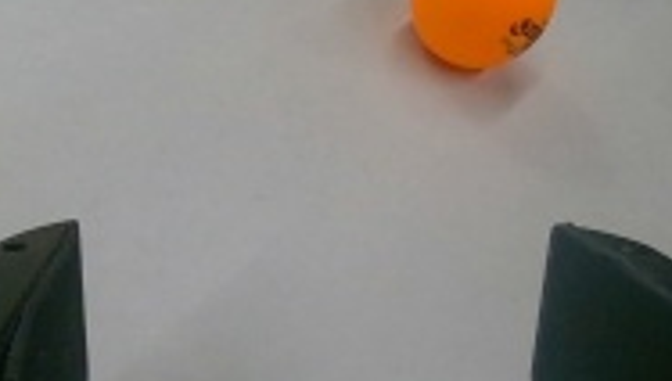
From the lens, the surface at 558,195 is about 225mm away.
In this image, the depth of the surface at 170,256 is roughly 169mm.
From the lens, the surface at 48,328 is about 83mm away.
Depth comparison of the surface at 303,361 and the surface at 217,116: the farther is the surface at 217,116.
The distance from the camera to the surface at 533,296 is 197mm.
Along the camera's viewing axis, the surface at 30,12 is 203mm out.
From the surface at 558,195 to the surface at 30,12 it is 151mm.
